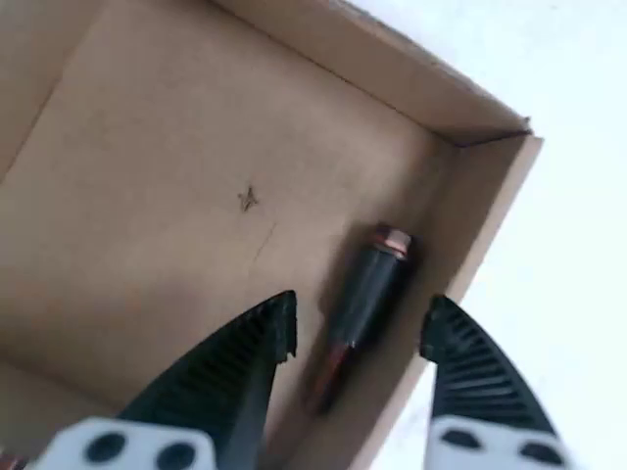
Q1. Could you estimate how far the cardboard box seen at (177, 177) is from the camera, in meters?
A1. 0.156 meters

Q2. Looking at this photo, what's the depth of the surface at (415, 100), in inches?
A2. 5.7 inches

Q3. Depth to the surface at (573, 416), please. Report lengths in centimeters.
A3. 17.6 centimeters

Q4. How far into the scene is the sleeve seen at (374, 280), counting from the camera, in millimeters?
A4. 144 millimeters

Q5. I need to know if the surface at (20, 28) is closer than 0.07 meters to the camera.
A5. No

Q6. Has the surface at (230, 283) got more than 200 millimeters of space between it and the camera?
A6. No

